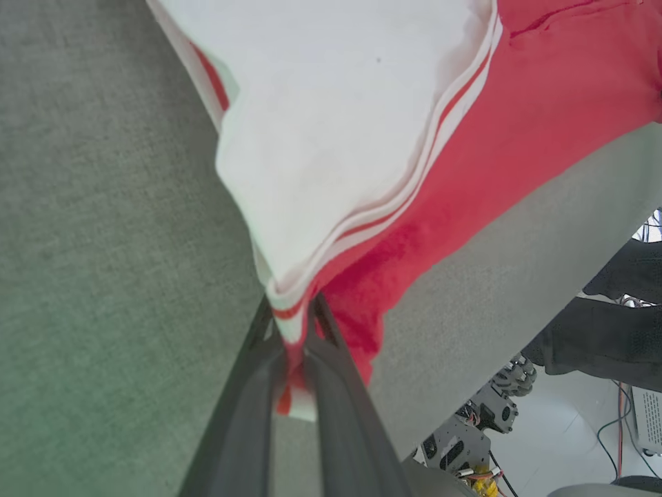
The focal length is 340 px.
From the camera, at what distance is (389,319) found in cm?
15.9

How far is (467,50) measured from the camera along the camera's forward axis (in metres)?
0.156

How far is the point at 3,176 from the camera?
80mm

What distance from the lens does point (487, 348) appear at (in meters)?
0.206

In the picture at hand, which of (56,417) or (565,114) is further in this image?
(565,114)

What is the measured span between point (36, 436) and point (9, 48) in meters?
0.111

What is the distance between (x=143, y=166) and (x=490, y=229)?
0.170 meters

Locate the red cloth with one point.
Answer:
(293, 324)

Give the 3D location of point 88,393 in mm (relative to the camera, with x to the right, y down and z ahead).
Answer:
(-73, 44, 95)

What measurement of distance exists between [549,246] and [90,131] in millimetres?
257

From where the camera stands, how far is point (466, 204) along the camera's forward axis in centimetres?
17.2

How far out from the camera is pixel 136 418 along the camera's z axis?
10.3 centimetres

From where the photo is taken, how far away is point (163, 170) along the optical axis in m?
0.101

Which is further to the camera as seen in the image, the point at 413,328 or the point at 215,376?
the point at 413,328

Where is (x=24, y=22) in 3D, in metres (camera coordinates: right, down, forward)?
(-0.086, -0.064, 0.081)

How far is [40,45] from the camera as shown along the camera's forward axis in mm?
83

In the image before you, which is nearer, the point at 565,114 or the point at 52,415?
the point at 52,415

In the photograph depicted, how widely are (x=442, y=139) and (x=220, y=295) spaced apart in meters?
0.116
